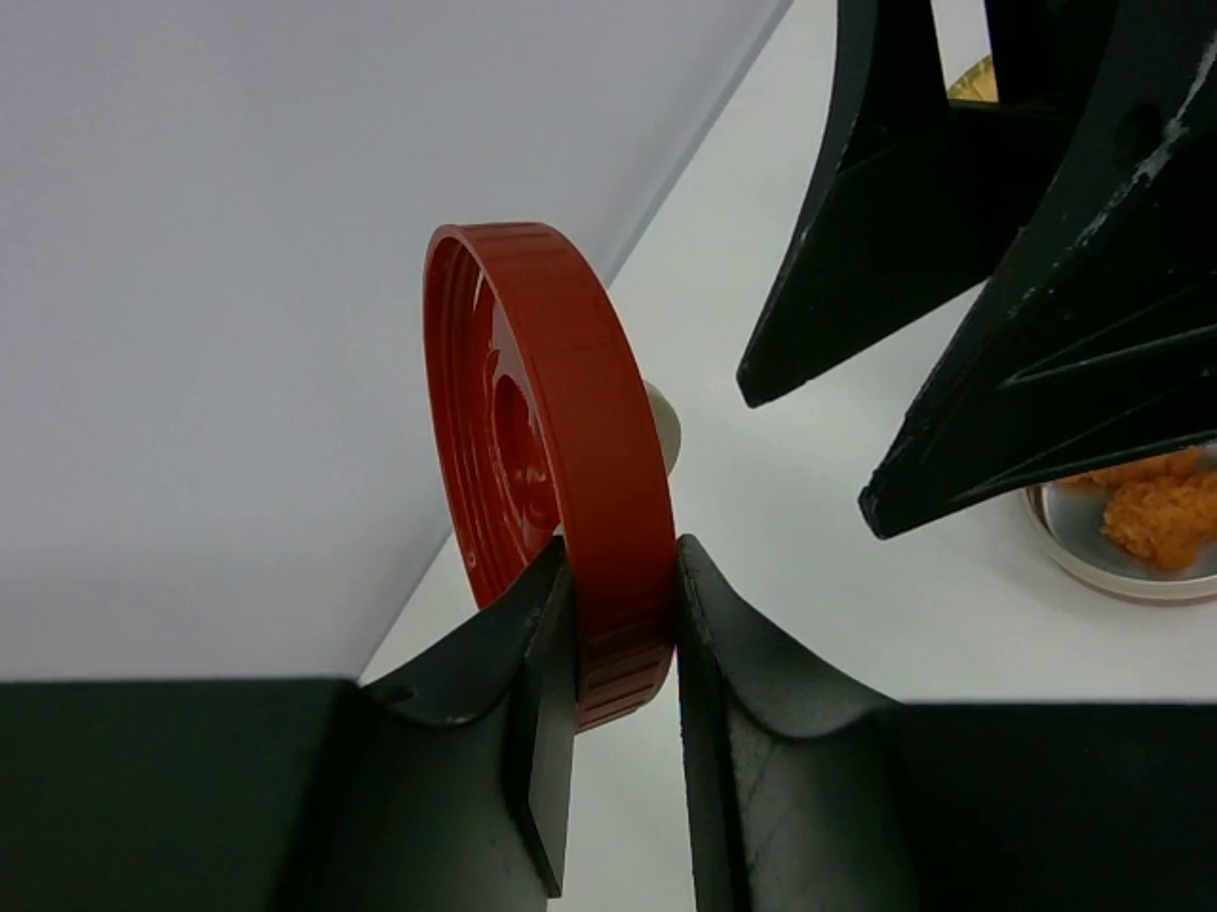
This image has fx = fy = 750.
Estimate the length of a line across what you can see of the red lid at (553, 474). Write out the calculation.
Actual size ≈ 9.6 cm
Edge pixels: (504, 224), (603, 720)
Size in the image = √((603 − 504)² + (720 − 224)²) = 506 px
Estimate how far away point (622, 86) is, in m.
0.605
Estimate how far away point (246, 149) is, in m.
0.456
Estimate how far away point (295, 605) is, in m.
0.627
